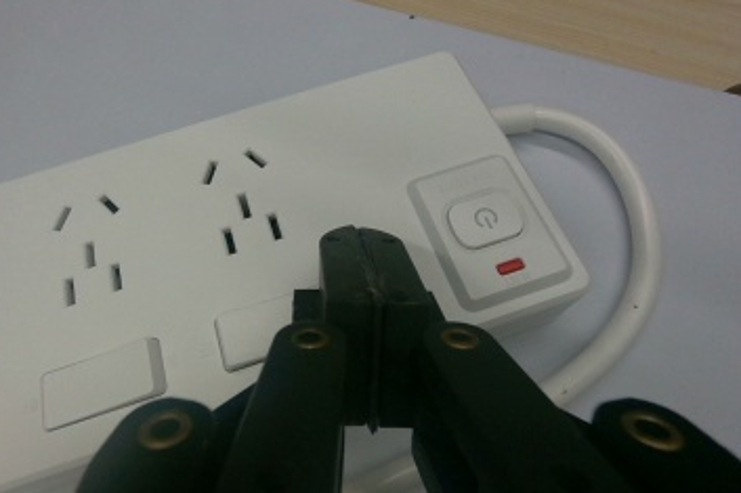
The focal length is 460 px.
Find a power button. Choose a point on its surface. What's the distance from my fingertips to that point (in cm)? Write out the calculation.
Where the fingertips would meet: at (352, 267), depth ≈ 11.2 cm
Power button: at (485, 219), depth ≈ 11.6 cm
Ahead = object depth − fingertip depth = 11.6 − 11.2 = 0.4 cm
Right of the fingertips ≈ 3.4 cm
Down from the fingertips ≈ -1.2 cm
Total distance = √(ahead² + right² + down²) = √(0.4² + 3.4² + (-1.2)²) = 3.6 cm
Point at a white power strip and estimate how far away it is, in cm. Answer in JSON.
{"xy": [82, 288], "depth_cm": 12.0}
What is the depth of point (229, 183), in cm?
13.0
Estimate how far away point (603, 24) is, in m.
0.21
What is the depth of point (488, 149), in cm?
12.7
